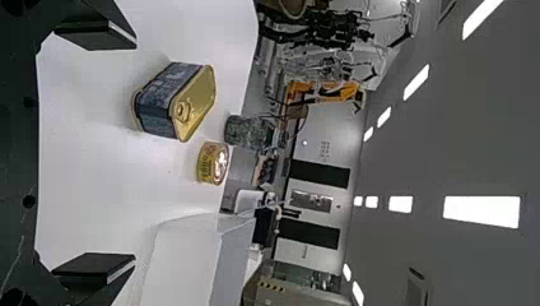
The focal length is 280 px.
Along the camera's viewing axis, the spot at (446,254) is 324 cm out.
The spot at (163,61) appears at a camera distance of 32 cm.
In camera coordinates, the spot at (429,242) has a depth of 367 cm.
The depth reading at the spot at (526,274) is 212 cm.
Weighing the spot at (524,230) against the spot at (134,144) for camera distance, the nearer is the spot at (134,144).
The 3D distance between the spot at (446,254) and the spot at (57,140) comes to 398 cm.
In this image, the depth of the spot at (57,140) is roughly 20 cm.
